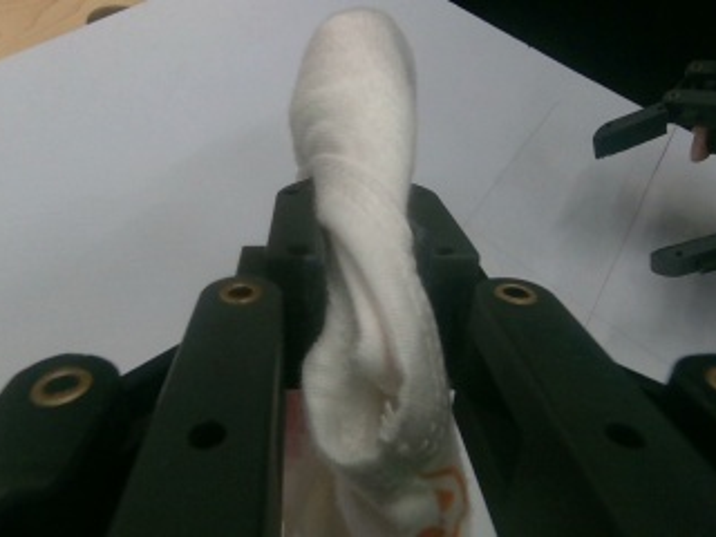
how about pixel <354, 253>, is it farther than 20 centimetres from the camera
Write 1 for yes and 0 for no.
0

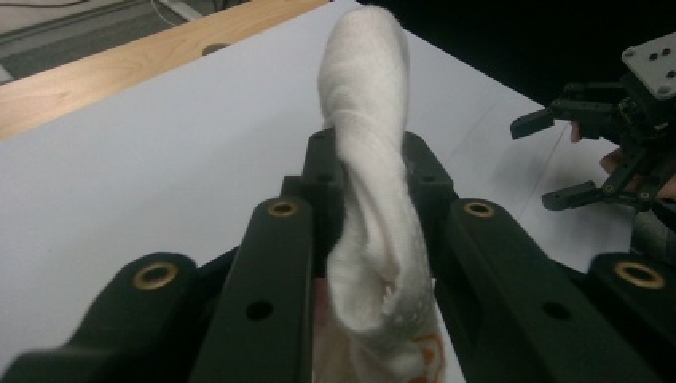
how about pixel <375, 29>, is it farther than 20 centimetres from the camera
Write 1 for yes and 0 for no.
0

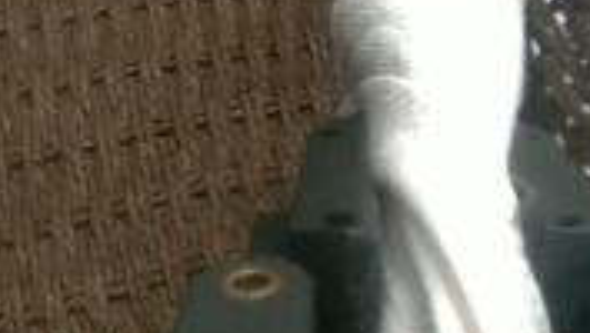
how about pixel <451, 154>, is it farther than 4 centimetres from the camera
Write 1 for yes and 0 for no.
1

